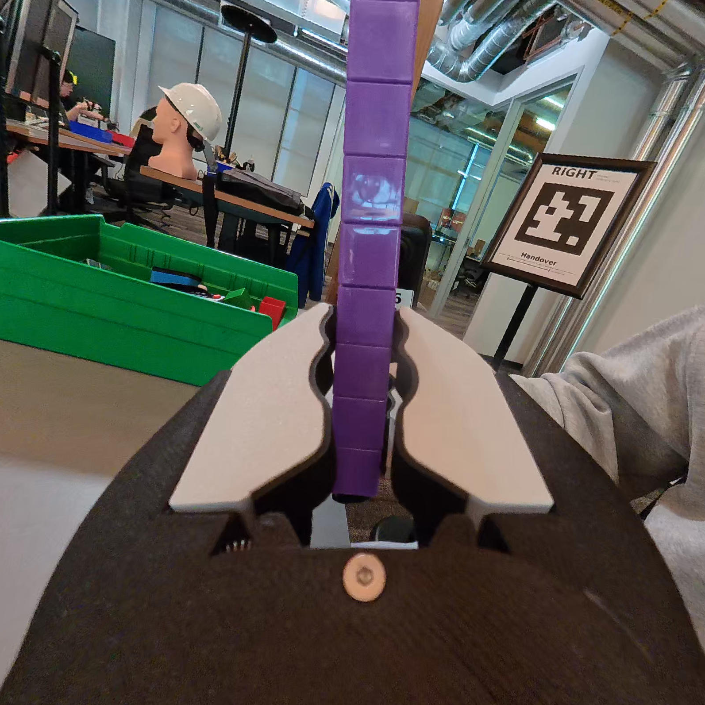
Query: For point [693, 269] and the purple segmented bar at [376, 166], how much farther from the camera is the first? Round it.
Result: 200 centimeters
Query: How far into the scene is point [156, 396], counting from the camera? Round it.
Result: 35 centimeters
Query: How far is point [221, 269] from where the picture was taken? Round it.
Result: 52 centimeters
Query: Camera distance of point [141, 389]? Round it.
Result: 36 centimeters
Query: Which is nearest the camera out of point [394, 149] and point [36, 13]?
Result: Point [394, 149]
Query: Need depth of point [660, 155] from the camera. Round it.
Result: 225 centimeters
